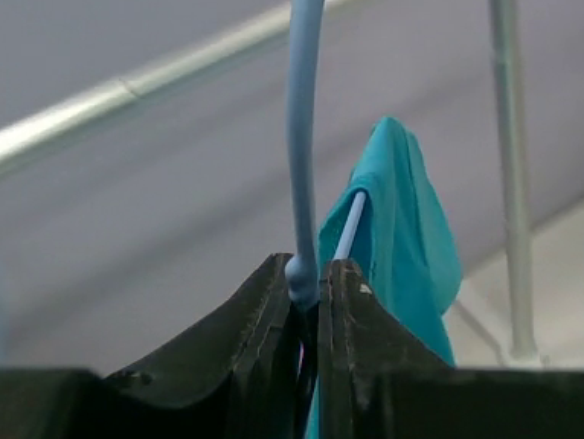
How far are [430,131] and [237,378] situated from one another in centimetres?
69.6

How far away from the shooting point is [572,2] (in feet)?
2.367

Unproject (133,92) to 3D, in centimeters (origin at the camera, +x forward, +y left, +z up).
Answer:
(33.2, 8.7, 7.0)

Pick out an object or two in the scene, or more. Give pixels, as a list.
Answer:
- blue wire hanger (299, 84)

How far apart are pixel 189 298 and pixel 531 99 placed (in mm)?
517

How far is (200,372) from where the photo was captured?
0.253ft

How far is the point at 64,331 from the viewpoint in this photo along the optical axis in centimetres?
65.5

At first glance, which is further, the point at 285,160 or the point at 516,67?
the point at 285,160

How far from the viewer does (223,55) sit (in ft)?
1.143

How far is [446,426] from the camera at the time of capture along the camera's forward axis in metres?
0.032

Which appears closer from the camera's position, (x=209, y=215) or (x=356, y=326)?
(x=356, y=326)

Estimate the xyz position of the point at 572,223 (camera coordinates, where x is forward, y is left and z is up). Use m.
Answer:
(0.858, -0.417, -0.006)

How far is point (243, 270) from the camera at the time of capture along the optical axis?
0.719 m

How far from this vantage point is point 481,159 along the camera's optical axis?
0.803 m

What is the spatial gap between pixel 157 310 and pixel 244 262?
112mm

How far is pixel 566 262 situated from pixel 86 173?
63.2 centimetres

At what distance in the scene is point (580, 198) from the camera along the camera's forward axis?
894 millimetres
